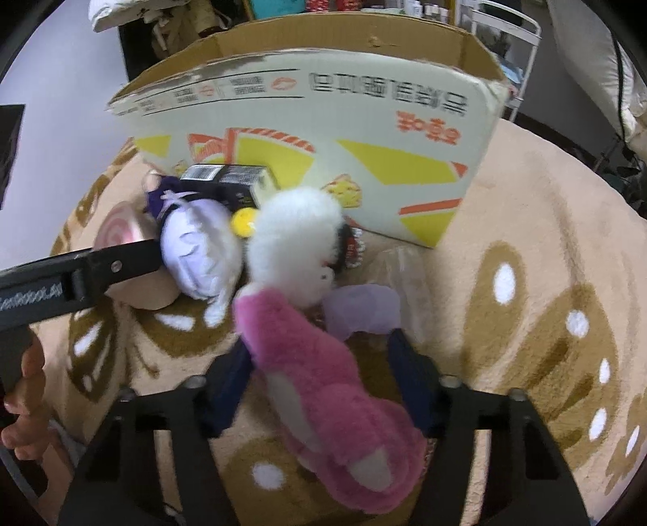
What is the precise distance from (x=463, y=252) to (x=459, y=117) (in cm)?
10.0

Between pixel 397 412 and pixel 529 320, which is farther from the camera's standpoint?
pixel 529 320

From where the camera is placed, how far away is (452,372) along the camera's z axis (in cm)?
11.8

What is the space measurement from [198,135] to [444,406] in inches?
6.98

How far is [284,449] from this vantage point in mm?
112

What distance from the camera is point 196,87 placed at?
8.5 cm

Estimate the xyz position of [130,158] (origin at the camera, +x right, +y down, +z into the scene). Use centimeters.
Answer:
(-29.4, -16.9, 26.8)

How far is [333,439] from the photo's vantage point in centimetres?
7.1

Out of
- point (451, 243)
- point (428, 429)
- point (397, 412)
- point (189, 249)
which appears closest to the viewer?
point (428, 429)

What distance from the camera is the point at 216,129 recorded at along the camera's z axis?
4.43 inches

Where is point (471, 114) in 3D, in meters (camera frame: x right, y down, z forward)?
(0.051, -0.053, 0.062)

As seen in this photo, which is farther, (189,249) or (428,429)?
(189,249)

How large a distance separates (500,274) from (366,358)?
0.104 m

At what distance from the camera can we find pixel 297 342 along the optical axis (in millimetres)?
90

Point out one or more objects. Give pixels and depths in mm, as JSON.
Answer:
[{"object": "fluffy white plush", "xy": [294, 234], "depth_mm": 106}, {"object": "pink plush", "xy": [323, 384], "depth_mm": 84}]

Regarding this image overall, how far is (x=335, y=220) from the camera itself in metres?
0.114

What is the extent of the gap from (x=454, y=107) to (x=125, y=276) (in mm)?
163

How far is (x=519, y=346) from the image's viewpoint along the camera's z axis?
11.5 centimetres
